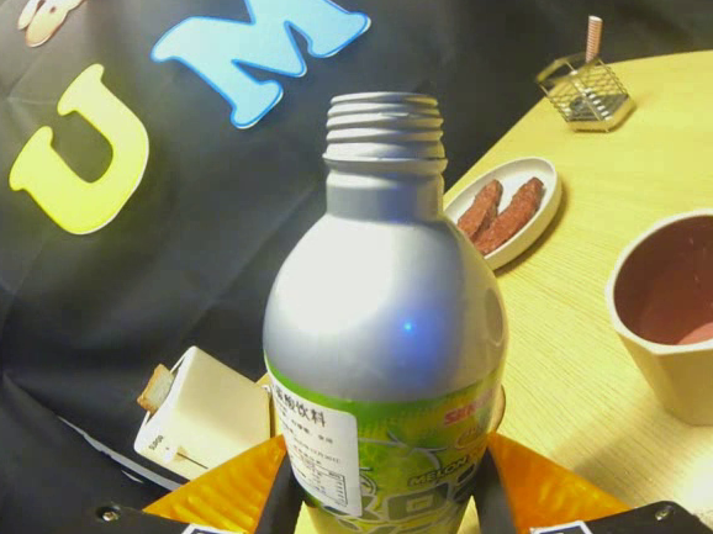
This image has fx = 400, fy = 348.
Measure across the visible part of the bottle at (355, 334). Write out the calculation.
Actual size: about 5.8 cm
Opposite edges: (263, 334), (506, 334)
Size in the image = 506 - 263 = 243 px
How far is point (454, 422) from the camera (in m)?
0.090
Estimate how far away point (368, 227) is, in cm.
8.8
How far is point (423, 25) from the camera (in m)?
0.665
